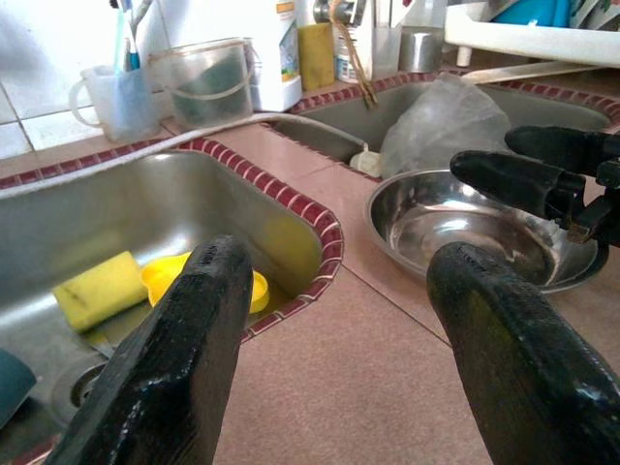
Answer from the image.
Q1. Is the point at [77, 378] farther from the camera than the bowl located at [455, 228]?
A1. yes

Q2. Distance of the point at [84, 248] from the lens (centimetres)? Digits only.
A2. 45.2

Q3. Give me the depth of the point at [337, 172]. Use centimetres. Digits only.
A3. 37.7

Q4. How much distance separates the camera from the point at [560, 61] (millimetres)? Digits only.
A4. 616

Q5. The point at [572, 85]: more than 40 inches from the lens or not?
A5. no

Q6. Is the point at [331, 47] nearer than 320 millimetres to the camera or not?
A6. no

